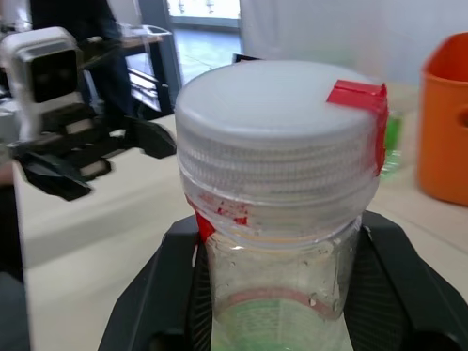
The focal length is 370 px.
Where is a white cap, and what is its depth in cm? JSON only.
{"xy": [277, 161], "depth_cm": 5.7}
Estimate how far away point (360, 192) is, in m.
0.064
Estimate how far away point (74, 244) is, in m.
0.436
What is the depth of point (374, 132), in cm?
6.2
